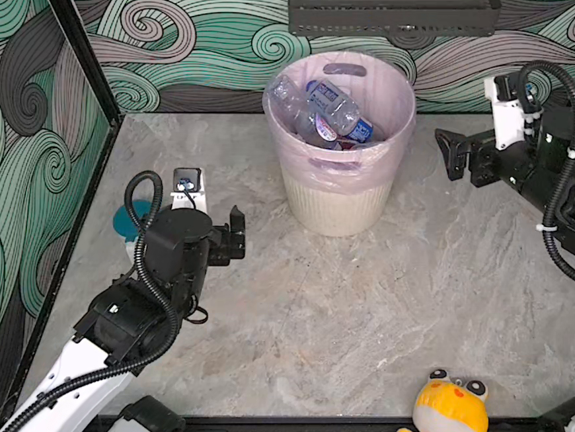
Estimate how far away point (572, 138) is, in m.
0.48
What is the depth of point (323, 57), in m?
0.94
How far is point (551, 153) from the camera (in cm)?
50.3
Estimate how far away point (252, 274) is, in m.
0.96
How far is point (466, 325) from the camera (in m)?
0.89
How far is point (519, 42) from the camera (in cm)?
111.5
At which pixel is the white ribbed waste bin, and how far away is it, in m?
(319, 209), 0.926 m
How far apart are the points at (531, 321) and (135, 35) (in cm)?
102.4
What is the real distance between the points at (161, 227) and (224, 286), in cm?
45.8
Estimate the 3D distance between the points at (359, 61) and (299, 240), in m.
0.39
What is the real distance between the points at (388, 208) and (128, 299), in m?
0.64
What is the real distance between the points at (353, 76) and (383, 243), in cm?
34.9
